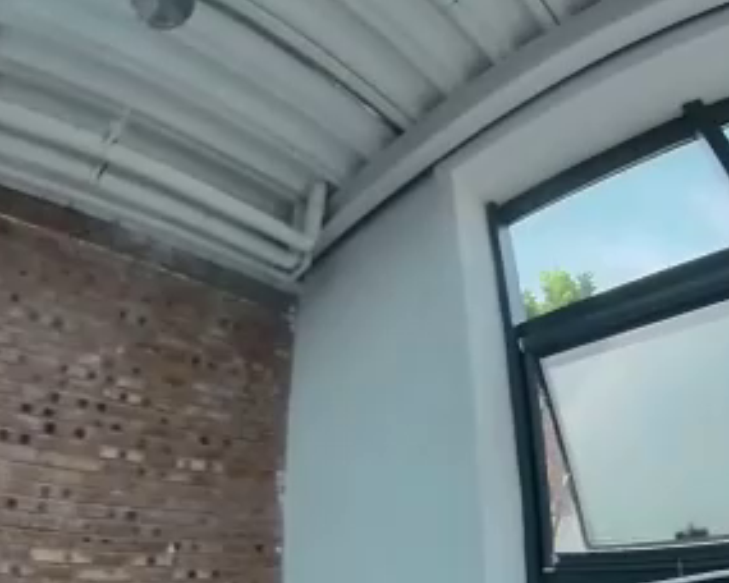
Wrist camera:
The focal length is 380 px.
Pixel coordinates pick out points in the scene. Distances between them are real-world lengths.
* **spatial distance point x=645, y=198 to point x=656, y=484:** 105 centimeters
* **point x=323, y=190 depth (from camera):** 212 centimeters
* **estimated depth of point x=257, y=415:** 180 centimeters
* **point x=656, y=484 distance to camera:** 99 centimeters
